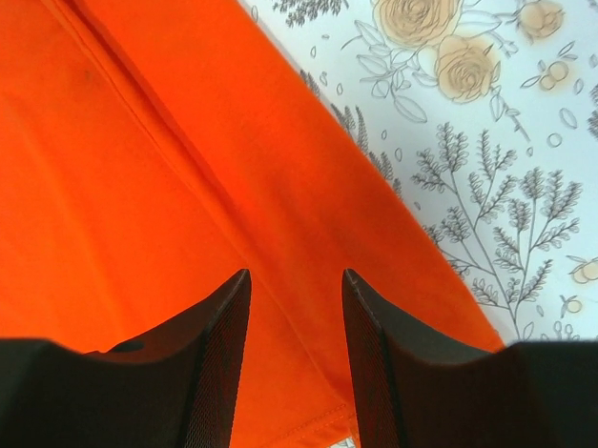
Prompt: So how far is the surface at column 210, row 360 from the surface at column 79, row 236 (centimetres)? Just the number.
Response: 22.0

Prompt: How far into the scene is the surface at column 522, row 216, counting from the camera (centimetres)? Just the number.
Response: 19.2

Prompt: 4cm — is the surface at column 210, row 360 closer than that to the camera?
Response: no

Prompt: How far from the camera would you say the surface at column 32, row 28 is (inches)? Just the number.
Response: 9.4

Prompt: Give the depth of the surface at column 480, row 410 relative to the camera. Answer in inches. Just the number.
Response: 1.6

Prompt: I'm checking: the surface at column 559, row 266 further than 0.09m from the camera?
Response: yes

